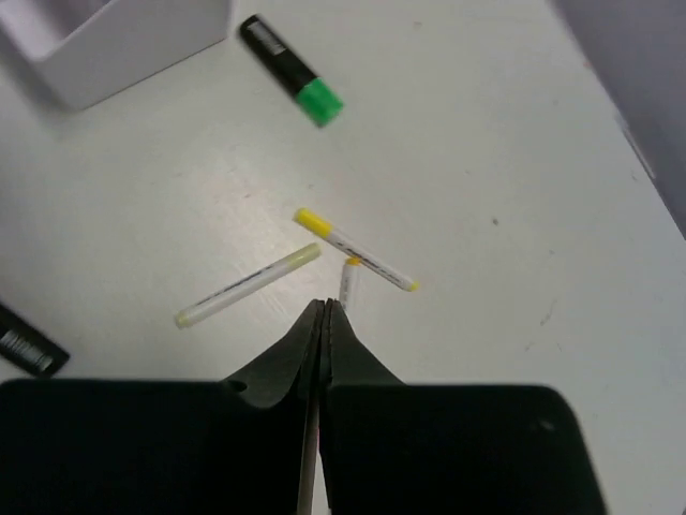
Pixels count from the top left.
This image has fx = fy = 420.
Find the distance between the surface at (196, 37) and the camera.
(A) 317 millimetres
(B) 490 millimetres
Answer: (A) 317 millimetres
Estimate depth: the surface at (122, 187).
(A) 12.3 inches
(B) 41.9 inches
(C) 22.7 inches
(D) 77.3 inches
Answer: (A) 12.3 inches
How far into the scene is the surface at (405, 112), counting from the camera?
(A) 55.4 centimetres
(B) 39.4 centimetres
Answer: (B) 39.4 centimetres
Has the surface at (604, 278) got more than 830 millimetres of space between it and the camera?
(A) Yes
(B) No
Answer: (B) No
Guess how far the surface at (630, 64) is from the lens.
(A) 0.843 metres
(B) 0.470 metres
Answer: (B) 0.470 metres
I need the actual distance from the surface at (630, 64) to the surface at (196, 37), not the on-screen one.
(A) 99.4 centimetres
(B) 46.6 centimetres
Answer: (B) 46.6 centimetres
